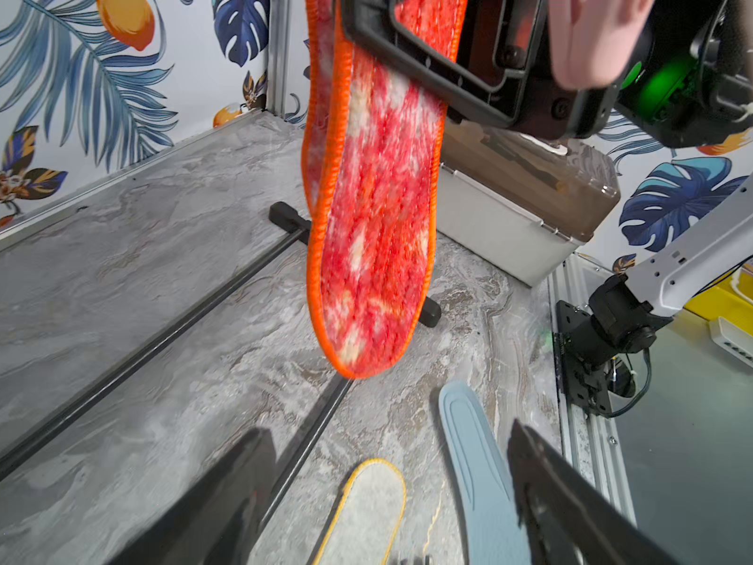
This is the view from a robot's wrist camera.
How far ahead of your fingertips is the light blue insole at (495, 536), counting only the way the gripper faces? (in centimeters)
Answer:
11
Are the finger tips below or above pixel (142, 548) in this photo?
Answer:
above
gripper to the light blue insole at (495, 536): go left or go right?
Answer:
right
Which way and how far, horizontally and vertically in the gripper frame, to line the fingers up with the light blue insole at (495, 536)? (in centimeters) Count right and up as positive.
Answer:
(11, -29)
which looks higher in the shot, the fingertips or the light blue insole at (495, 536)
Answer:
the fingertips
